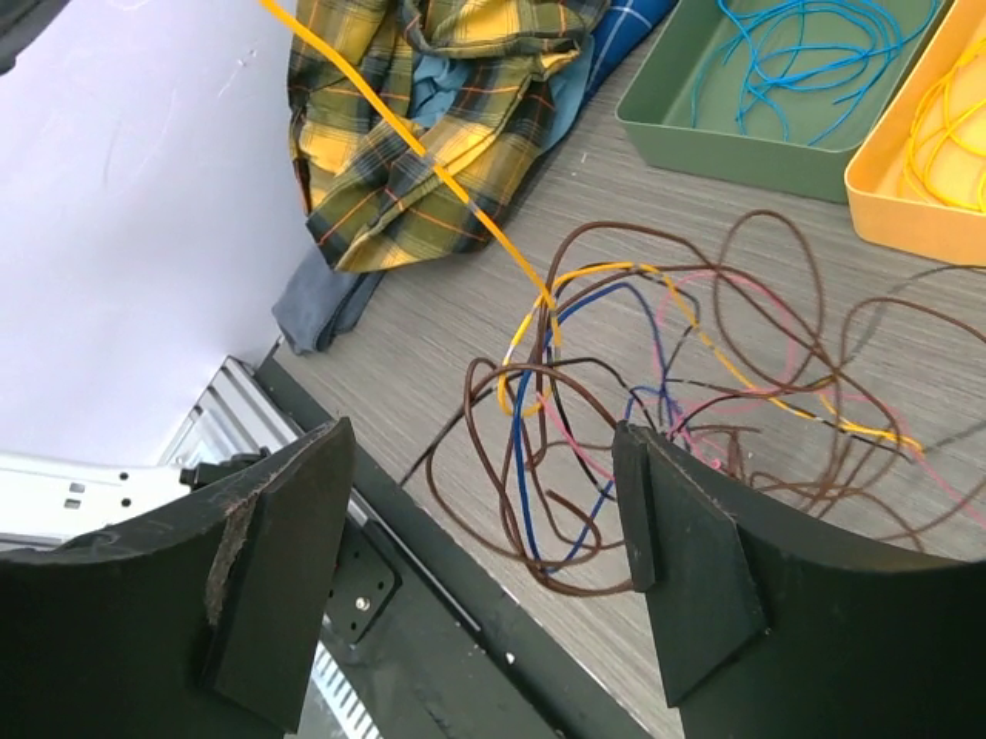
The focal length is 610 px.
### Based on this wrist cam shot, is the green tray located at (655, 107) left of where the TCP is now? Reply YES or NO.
NO

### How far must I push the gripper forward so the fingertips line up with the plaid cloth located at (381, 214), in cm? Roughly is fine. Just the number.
35

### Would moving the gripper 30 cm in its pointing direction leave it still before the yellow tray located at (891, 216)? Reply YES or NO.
NO

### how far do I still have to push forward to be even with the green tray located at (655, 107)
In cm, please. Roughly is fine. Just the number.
39

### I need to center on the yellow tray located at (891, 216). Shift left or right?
right

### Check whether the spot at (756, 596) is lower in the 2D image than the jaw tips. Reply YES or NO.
YES

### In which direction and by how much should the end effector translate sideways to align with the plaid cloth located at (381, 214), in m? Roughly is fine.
0.10 to the left

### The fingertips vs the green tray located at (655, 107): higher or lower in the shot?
lower

